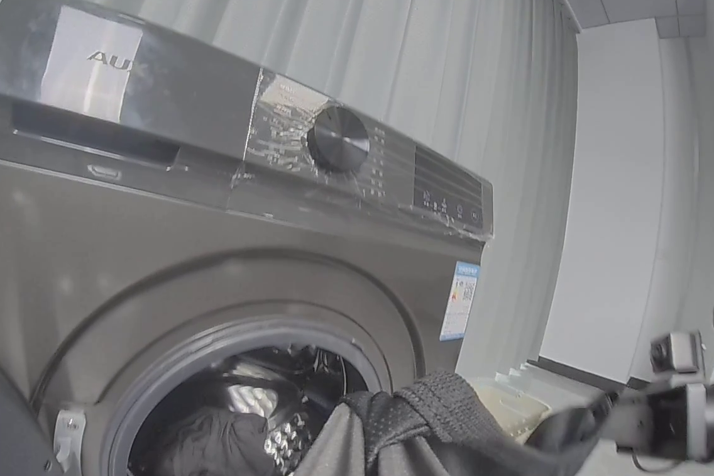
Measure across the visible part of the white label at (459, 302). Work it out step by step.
True size ≈ 11.7 cm
Edges: (451, 339), (469, 263)
Size in the image = sqrt((469 - 451)^2 + (339 - 263)^2) = 78 px
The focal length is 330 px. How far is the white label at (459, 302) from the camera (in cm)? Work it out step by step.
Depth = focal length * true size / size in the image = 330 * 11.7 / 78 = 49.5 cm
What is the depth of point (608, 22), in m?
2.244
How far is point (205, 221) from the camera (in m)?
0.238
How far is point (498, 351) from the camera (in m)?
1.757
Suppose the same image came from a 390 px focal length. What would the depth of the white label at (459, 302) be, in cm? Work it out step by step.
Depth = focal length * true size / size in the image = 390 * 11.7 / 78 = 58.5 cm
